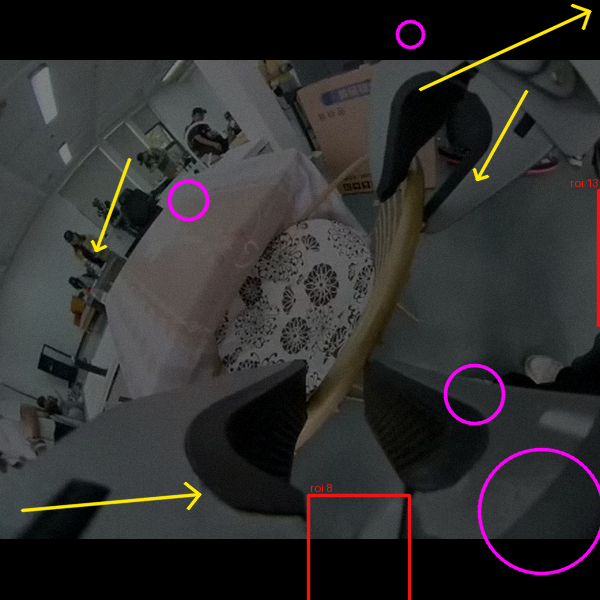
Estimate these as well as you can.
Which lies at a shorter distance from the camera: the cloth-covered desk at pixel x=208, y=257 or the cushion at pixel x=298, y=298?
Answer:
the cloth-covered desk
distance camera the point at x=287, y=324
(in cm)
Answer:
approximately 45.2cm
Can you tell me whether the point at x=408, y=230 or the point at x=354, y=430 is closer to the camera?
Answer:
the point at x=408, y=230
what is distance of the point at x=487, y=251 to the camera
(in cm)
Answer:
approximately 63.9cm
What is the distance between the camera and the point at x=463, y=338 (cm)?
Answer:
approximately 60.6cm
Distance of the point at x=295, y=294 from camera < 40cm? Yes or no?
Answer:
no
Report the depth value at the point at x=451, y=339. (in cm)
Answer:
approximately 63.0cm
